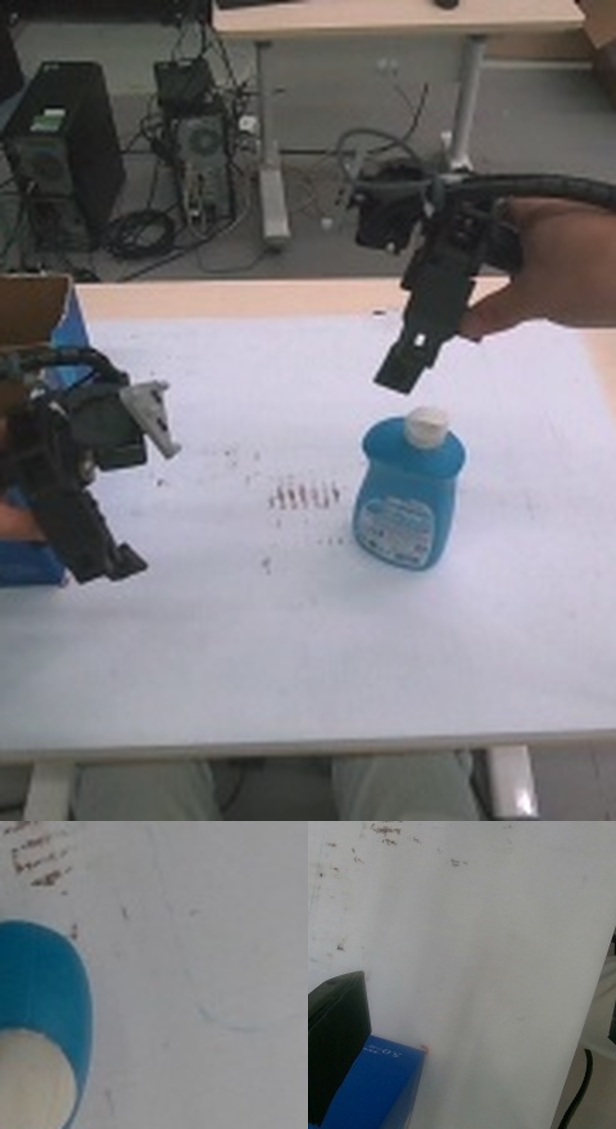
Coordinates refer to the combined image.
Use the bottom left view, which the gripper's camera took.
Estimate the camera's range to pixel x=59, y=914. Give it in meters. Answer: 0.38 m
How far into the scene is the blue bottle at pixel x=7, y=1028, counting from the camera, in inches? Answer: 7 in
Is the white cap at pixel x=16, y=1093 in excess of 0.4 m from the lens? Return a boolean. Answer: False
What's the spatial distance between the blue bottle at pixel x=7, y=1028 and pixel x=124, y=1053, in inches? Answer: 8 in
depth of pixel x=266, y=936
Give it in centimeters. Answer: 41 cm
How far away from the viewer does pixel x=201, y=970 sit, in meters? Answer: 0.40 m
